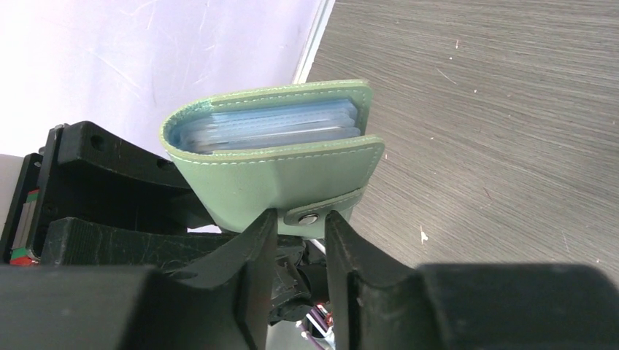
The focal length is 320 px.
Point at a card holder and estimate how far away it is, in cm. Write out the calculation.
Location: (277, 175)
Edges: (184, 176), (382, 152)
Span in the image = √((382 − 184)² + (176 − 152)²) = 199 px
True span ≈ 7.4 cm
Distance from the camera = focal length × true span / span in the image = 320 × 7.4 / 199 = 11.9 cm
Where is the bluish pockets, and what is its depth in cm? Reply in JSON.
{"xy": [270, 130], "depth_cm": 11.5}
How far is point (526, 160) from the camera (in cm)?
33.2
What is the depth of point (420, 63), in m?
0.422
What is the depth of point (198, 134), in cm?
11.5
